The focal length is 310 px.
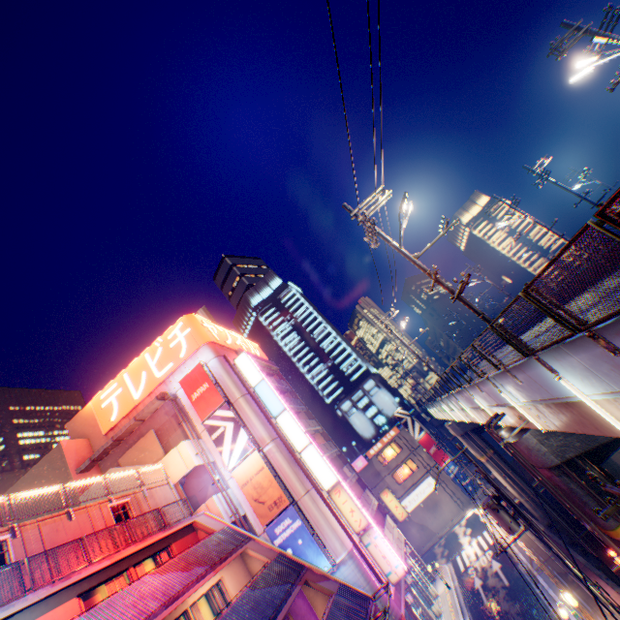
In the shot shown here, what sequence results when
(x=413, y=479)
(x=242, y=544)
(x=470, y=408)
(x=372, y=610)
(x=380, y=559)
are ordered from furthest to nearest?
(x=413, y=479) → (x=380, y=559) → (x=470, y=408) → (x=242, y=544) → (x=372, y=610)

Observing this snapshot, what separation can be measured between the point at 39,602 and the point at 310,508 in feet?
49.3

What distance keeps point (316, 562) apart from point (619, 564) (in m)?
21.5

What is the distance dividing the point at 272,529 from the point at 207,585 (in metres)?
6.57

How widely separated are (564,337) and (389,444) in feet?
144

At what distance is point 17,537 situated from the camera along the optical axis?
12.7 m

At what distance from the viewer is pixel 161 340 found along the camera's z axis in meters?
30.1

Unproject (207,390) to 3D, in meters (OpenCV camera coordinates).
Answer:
(-8.67, 6.87, 26.31)

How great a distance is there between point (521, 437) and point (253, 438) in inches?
730

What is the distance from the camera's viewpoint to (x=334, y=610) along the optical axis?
14836 mm

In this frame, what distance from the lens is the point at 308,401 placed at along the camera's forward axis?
77.8 metres

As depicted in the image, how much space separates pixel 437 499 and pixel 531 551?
19096 mm

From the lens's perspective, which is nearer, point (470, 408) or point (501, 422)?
point (501, 422)

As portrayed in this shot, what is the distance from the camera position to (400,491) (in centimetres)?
4266

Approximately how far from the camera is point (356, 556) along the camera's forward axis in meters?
20.9

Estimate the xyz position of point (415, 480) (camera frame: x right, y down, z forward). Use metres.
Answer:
(14.43, 23.48, 42.56)

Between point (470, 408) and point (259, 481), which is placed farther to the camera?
point (259, 481)

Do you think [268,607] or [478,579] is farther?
[478,579]

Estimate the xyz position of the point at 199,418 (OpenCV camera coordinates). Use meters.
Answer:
(-9.58, 9.33, 26.77)

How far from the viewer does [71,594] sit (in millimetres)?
12742

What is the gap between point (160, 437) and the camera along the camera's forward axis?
1071 inches

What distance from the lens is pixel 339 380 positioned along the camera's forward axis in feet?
254

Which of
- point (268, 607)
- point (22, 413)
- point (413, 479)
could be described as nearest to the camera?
point (268, 607)
